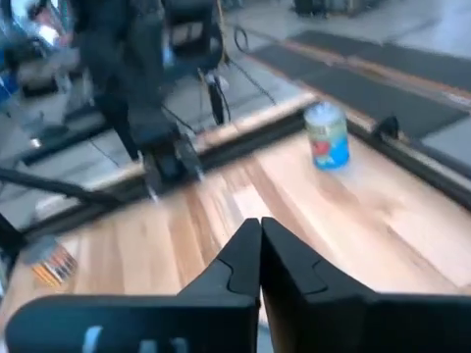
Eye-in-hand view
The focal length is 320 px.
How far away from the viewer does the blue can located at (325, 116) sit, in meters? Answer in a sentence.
The camera is separated from the blue can located at (325, 116) by 0.539 meters.
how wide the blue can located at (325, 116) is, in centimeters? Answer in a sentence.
The breadth of the blue can located at (325, 116) is about 6.0 centimeters.
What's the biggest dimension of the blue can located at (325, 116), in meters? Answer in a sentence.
From one end to the other, the blue can located at (325, 116) is roughly 0.121 meters.
